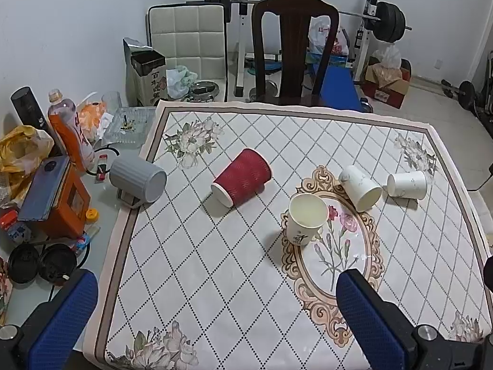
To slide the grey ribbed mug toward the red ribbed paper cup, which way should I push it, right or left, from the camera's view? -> right
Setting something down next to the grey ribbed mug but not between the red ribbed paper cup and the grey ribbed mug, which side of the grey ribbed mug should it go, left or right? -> left
